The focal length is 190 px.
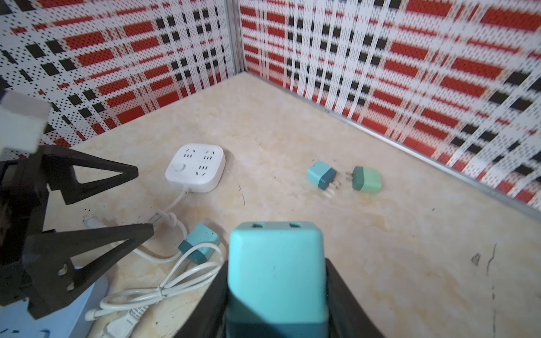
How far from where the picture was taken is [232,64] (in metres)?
0.729

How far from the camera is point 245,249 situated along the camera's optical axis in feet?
0.249

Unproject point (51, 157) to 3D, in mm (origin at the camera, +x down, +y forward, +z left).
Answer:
(-7, 191, 225)

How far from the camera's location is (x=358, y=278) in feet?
0.899

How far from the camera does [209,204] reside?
0.351 meters

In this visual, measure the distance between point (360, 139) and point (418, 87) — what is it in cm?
15.2

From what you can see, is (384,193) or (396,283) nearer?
(396,283)

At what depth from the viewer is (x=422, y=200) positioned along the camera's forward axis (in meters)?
0.357

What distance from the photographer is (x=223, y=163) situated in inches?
15.35

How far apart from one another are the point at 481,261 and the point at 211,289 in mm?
416

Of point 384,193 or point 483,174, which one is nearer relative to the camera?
point 384,193

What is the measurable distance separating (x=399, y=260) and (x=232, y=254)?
31.4 cm

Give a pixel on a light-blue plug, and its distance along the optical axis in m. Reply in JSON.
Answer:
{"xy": [275, 269], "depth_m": 0.075}

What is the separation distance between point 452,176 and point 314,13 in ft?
1.548

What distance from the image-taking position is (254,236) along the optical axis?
3.03 inches

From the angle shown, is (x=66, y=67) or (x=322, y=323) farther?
(x=66, y=67)

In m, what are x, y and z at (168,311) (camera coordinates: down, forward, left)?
(0.183, 0.252, 0.141)

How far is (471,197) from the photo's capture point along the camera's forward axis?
362 millimetres
